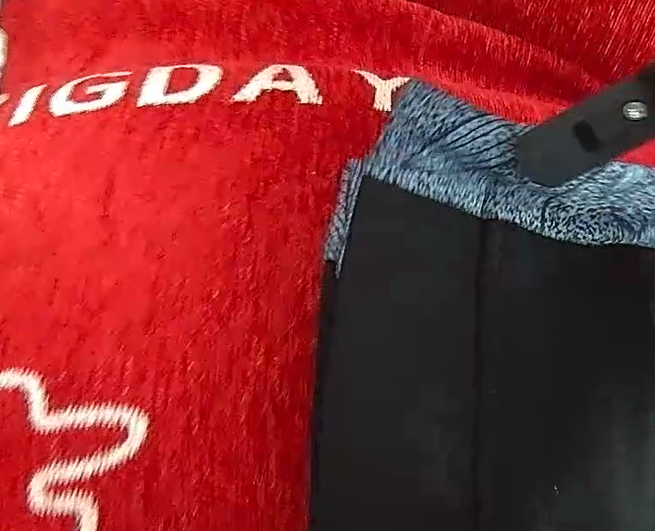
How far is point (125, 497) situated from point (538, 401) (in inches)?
3.89

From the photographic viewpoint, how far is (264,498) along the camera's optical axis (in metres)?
0.108

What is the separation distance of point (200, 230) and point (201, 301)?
0.022 meters

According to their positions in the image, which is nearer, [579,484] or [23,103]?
[579,484]

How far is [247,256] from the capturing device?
14.0 cm

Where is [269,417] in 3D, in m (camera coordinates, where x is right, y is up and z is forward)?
(-0.014, -0.034, 0.118)

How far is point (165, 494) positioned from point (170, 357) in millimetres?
32

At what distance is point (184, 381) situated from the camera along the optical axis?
11.9 centimetres

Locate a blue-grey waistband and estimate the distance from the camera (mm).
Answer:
[606,199], 153 mm

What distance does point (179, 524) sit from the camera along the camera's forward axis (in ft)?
0.334

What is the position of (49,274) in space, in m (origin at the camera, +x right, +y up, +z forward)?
(-0.074, 0.002, 0.128)

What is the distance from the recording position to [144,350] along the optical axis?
4.78 inches

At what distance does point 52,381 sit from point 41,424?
0.011m

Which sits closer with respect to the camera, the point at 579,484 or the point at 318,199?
the point at 579,484

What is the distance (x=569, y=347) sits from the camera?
12.6cm

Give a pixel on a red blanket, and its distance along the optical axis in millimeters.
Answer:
(132, 302), 128 millimeters

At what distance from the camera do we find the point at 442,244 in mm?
144

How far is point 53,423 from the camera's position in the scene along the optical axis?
0.109 metres
